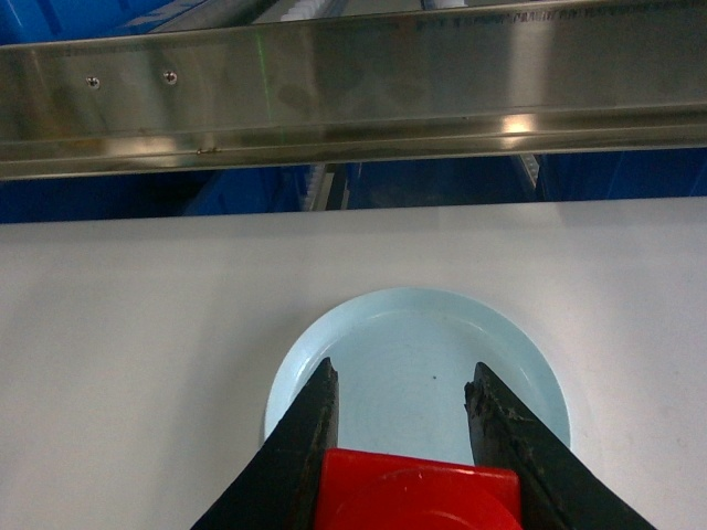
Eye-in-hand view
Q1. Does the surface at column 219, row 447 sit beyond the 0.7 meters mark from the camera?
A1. No.

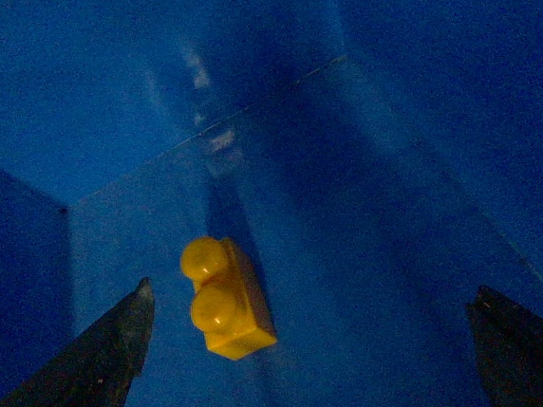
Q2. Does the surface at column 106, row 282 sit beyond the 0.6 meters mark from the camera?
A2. No.

